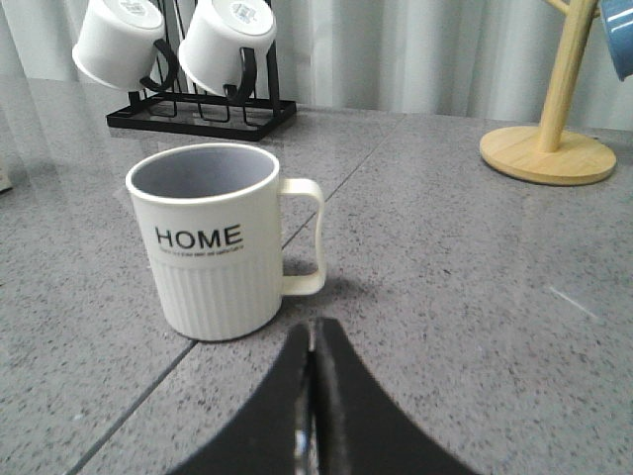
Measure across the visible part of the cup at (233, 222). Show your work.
True span: about 11.2 cm
Opposite edges: (210, 143), (264, 324)
Span in the image = sqrt((264 - 210)^2 + (324 - 143)^2) = 189 px
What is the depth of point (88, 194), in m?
0.469
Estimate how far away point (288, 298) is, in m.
0.321
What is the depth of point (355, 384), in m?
0.084
